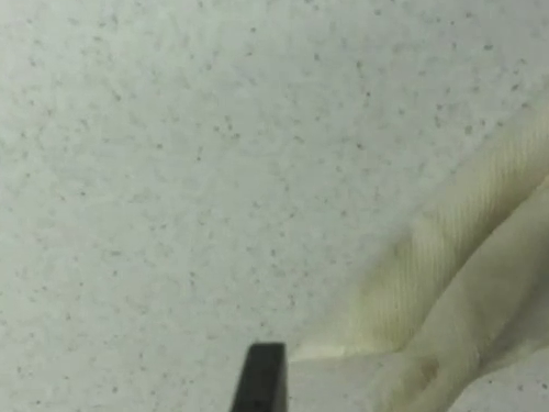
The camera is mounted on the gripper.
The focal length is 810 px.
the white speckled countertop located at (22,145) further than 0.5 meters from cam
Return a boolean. False
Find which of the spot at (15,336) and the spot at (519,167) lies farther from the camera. The spot at (15,336).
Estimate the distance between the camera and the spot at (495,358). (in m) 0.306 meters.
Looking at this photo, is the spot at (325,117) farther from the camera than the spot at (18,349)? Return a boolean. False
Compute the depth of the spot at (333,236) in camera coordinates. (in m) 0.301 meters.
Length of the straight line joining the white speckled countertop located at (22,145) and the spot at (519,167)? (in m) 0.174 meters.
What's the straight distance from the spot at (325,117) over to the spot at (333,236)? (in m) 0.047 meters.
